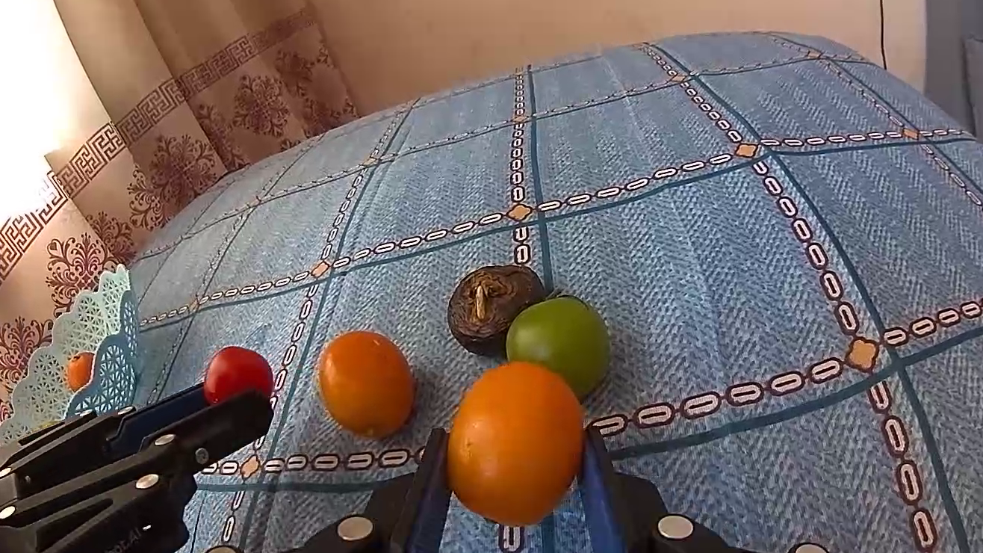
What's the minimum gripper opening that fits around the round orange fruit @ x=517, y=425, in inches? It's about 1.3 in across.
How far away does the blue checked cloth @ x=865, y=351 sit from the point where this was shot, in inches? 5.0 in or so.
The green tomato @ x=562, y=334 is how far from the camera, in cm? The camera is 14.5 cm from the green tomato @ x=562, y=334.
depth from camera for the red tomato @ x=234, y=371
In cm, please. The depth is 15.0 cm.
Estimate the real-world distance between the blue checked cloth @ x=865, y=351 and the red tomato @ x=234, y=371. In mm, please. I get 230 mm.
